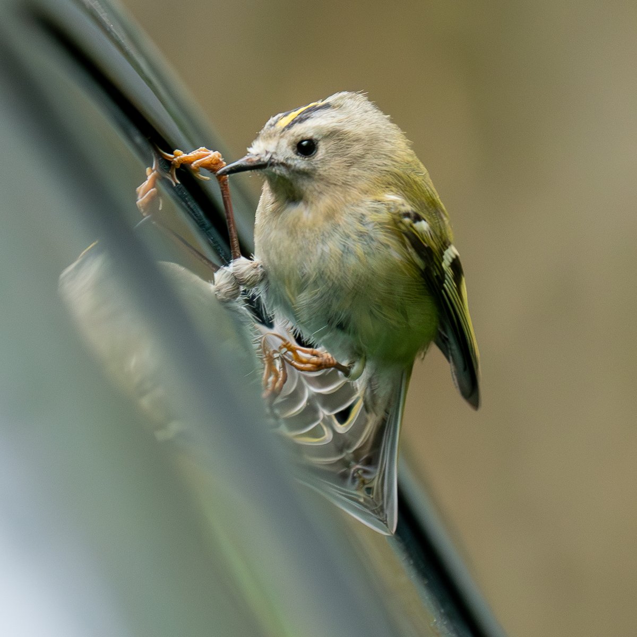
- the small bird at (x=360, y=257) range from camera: 0.230 m
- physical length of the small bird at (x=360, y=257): 0.082 m
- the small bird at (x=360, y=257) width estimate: 0.041 m
